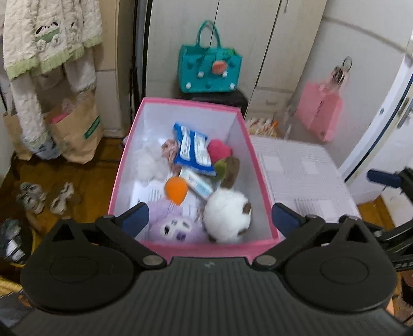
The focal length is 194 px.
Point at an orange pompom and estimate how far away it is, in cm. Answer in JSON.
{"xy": [176, 190], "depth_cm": 31.5}
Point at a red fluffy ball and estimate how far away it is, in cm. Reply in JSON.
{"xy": [219, 150], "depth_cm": 39.6}
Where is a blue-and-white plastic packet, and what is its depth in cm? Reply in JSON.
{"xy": [192, 151], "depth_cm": 36.4}
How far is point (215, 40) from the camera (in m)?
0.866
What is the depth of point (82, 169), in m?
1.058
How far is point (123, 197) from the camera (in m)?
0.252
